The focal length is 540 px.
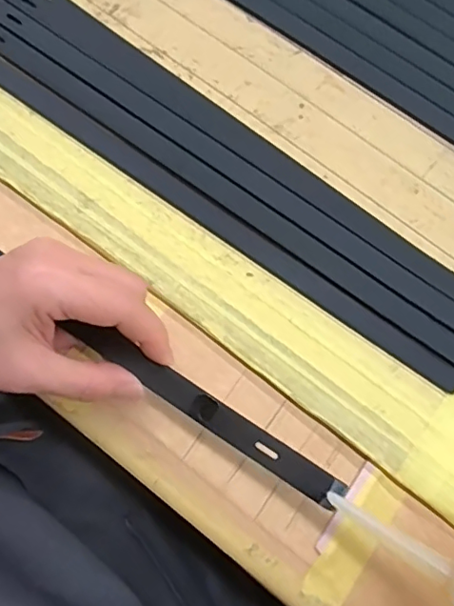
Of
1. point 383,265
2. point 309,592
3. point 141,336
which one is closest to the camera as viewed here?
point 141,336

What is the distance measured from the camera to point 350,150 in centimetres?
35.3

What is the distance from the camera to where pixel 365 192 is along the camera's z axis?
348 mm

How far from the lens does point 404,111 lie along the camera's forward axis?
1.205 ft

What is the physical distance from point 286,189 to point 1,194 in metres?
0.18

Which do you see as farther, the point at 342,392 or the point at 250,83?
the point at 250,83

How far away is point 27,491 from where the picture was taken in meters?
0.39

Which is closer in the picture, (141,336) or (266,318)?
(141,336)

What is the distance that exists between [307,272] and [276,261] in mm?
20

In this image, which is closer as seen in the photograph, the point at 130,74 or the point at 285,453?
the point at 285,453

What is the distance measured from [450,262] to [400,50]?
158mm

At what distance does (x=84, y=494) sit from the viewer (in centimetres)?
40.9

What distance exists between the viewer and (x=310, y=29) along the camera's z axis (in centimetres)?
38.0

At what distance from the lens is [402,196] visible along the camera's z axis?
349mm

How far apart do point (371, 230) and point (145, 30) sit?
204mm

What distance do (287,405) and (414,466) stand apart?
3.07 inches

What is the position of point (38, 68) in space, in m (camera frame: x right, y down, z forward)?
(-0.124, -0.154, 0.349)

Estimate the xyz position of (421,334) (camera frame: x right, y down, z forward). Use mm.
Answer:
(116, 19, 330)

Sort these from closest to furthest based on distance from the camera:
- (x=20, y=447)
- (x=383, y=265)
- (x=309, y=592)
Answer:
(x=309, y=592), (x=383, y=265), (x=20, y=447)

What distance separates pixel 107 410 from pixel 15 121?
0.631 ft

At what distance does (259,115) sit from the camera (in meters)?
0.35

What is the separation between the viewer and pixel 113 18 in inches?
14.36

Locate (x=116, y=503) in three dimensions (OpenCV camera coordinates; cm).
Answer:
(-8.6, 15.5, 42.9)
